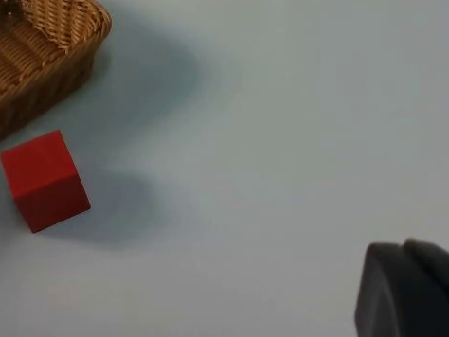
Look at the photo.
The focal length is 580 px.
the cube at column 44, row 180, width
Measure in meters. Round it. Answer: 0.05
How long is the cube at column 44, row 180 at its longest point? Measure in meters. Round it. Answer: 0.07
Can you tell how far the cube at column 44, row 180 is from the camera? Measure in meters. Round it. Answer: 0.41
